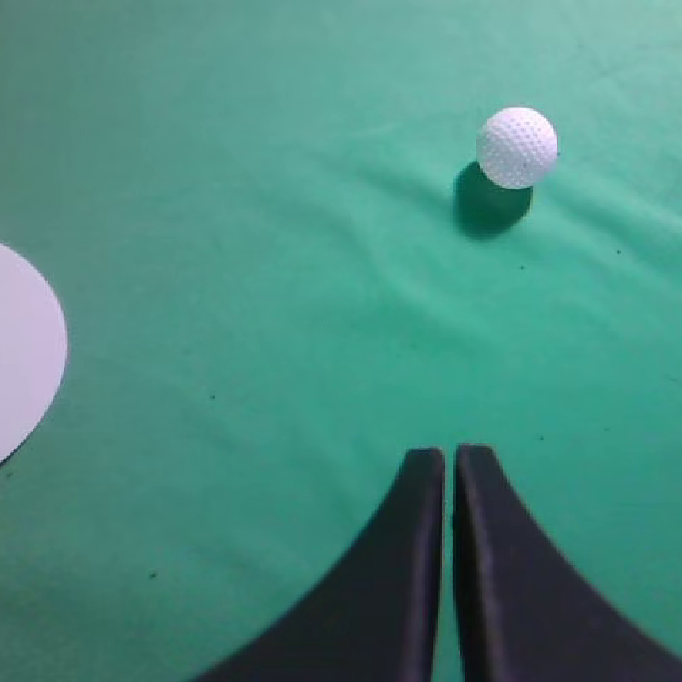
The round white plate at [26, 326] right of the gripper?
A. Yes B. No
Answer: B
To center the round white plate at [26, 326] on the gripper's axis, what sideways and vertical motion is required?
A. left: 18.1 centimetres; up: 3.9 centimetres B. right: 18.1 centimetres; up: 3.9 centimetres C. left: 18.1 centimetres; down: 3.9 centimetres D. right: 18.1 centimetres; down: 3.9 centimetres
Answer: C
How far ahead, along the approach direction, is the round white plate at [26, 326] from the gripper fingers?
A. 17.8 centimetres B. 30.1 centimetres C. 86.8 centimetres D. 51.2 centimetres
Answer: A
